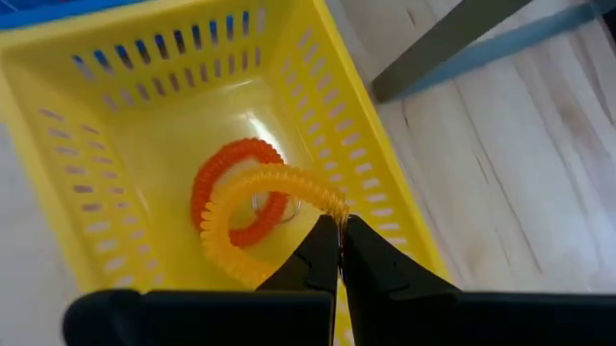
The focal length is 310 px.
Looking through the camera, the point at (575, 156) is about 23.3 centimeters away.
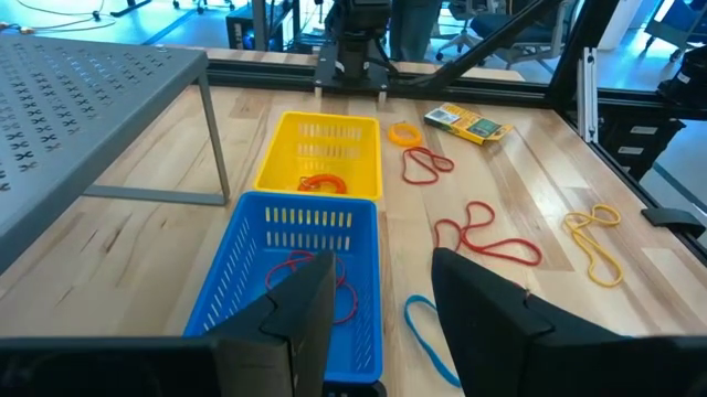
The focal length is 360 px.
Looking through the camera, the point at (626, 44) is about 376.5 centimeters away.
